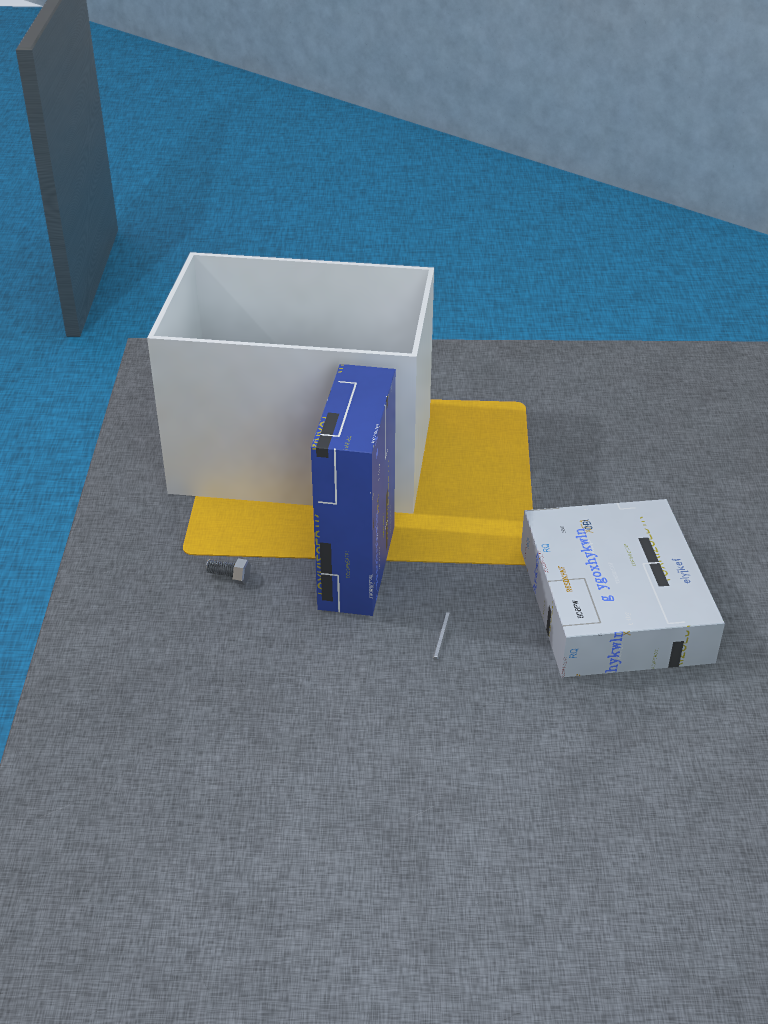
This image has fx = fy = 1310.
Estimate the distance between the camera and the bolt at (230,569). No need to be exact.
1.5m from the camera.
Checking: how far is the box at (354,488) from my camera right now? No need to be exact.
That's 1.3m.
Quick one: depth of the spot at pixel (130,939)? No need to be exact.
Around 1.1m.
